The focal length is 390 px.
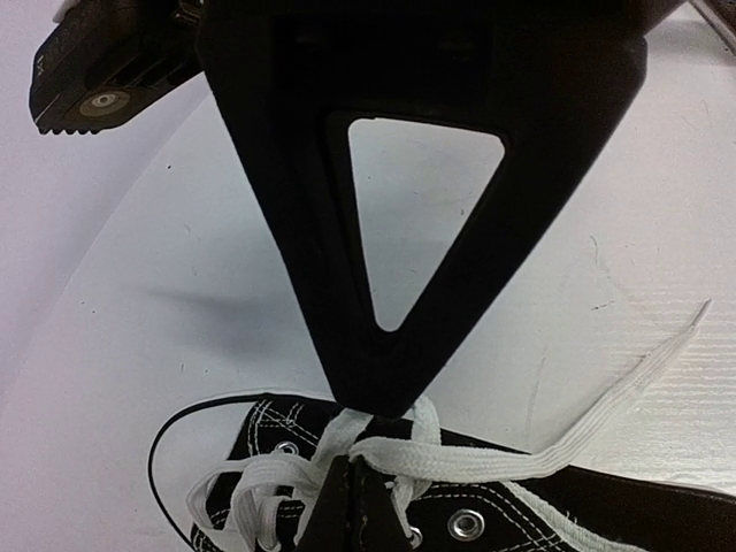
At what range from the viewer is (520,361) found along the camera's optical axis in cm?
15.0

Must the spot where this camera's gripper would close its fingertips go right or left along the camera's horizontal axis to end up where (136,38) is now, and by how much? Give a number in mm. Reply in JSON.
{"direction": "left", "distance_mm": 49}

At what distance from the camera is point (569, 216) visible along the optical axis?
17.9 cm

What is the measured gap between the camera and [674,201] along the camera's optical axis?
15.4 centimetres

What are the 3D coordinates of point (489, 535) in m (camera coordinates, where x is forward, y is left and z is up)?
(0.080, -0.033, -0.068)

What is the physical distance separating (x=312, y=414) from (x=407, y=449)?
0.213 ft

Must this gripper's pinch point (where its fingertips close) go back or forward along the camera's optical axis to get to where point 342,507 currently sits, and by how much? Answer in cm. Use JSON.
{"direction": "back", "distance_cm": 2.6}

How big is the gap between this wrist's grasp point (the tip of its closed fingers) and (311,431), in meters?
0.049

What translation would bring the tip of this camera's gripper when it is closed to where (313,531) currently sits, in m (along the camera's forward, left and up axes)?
(-0.033, 0.009, 0.004)

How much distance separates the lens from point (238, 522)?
10.9cm

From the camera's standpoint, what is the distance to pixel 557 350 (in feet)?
0.476

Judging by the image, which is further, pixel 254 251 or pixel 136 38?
pixel 254 251

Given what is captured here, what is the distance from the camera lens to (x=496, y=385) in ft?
0.487

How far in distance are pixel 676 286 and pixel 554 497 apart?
114mm

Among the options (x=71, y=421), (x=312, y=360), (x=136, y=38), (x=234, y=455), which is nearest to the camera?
(x=136, y=38)

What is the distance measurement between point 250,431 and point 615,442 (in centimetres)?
14.0

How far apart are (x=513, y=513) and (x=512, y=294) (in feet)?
0.349

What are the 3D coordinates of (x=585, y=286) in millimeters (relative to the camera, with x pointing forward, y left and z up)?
(154, -101, -8)

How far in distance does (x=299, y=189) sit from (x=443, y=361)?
40mm

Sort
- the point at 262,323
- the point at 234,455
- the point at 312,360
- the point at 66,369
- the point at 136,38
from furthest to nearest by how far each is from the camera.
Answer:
the point at 66,369 > the point at 262,323 > the point at 312,360 > the point at 234,455 > the point at 136,38

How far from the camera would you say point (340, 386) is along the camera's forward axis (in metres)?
0.077

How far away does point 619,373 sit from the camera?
12.8 centimetres

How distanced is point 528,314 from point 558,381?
3.4 cm

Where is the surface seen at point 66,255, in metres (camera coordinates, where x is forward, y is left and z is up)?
(0.468, 0.431, 0.020)

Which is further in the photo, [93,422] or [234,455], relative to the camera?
[93,422]

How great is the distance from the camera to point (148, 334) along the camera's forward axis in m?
0.269
